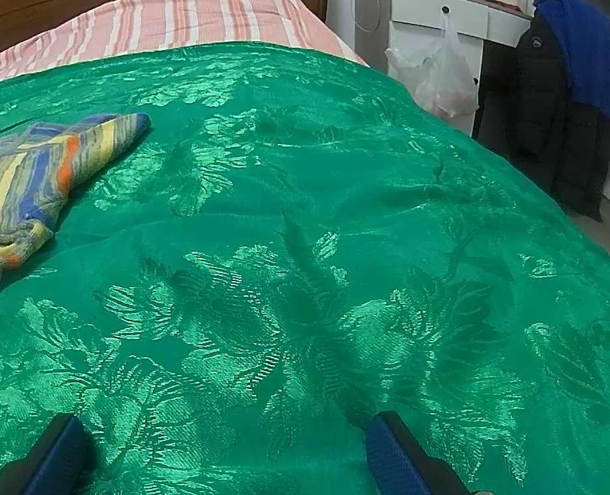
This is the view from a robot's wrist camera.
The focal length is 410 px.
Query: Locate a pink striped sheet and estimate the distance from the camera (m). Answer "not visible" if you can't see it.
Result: [191, 18], 1.253 meters
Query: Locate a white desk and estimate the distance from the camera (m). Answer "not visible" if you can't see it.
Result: [438, 11], 1.383 meters
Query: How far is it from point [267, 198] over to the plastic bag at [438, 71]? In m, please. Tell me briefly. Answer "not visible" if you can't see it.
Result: About 1.566 meters.
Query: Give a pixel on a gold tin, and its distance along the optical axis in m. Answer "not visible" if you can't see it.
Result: not visible
